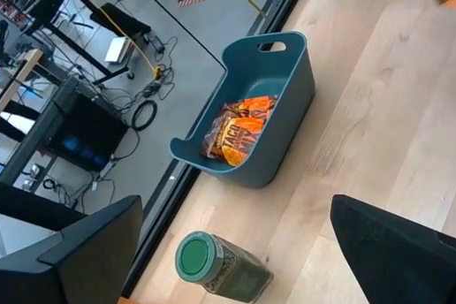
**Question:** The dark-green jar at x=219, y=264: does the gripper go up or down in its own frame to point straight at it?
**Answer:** down

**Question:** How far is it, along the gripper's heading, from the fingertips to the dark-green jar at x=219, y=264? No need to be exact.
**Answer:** 11 cm

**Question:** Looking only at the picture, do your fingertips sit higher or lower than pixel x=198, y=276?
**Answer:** higher

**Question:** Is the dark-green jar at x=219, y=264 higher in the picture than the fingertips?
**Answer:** no

